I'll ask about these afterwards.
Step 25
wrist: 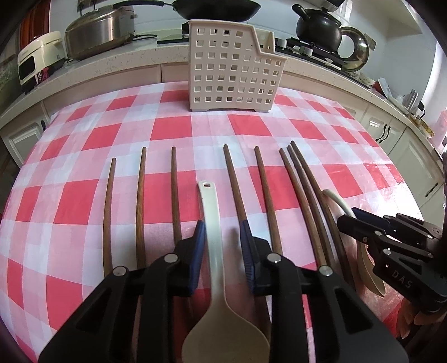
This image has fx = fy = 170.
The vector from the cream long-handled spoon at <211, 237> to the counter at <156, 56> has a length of 36 cm.
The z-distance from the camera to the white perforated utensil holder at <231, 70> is 21 cm.
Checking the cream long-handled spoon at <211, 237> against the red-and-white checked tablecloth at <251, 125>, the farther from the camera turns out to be the red-and-white checked tablecloth.
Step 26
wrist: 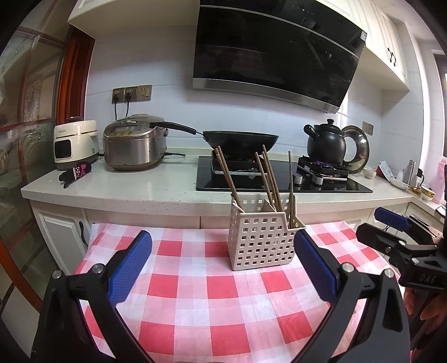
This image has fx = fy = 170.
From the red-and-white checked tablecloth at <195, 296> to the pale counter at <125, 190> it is 35 cm.
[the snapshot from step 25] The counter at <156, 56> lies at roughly 26 cm from the camera.
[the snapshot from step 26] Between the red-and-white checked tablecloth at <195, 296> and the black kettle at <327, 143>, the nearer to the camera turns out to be the red-and-white checked tablecloth.
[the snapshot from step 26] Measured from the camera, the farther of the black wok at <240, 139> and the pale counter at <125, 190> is the black wok.
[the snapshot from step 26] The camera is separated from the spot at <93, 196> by 38 cm.
